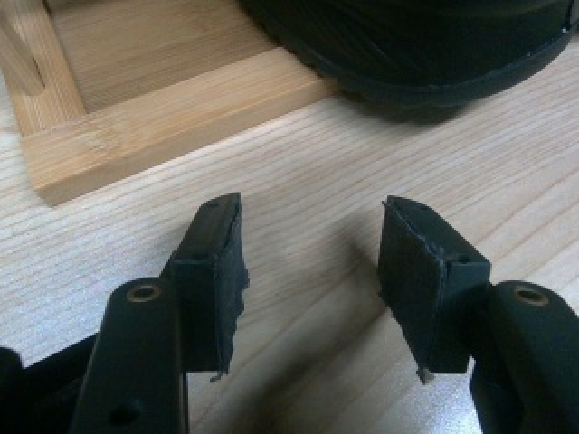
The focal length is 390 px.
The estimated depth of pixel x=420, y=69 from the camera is one hundred seven millimetres.
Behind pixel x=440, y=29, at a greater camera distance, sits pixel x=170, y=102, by twenty-four millimetres.
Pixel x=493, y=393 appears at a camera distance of sixty-four millimetres.
